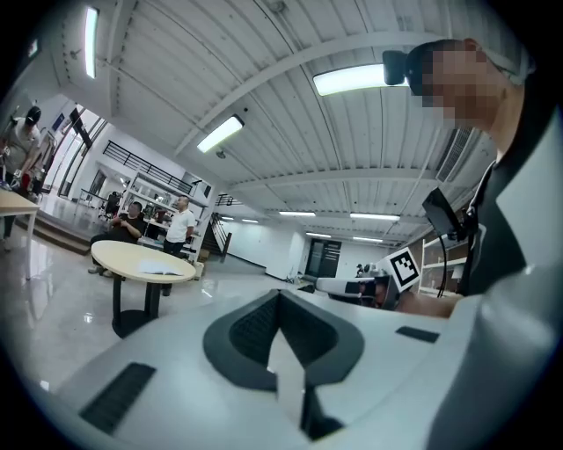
Is pixel (308, 244) at a shallower depth than pixel (212, 127)?
no

Depth check: is pixel (244, 222) in front of pixel (383, 164) from the camera's point of view?
no

How far away from the viewer does pixel (384, 171) sit? (in feet)
Maybe 5.9 feet.

Could you estimate how far pixel (273, 275) is from the camera? (in feet)
Pixel (273, 275) sits about 18.1 feet away.

Camera-to-pixel (316, 156) range? (in feet)
I'd say 7.0 feet.

need distance pixel (212, 127) to pixel (244, 222)
(in feet)
The distance is about 16.4 feet.

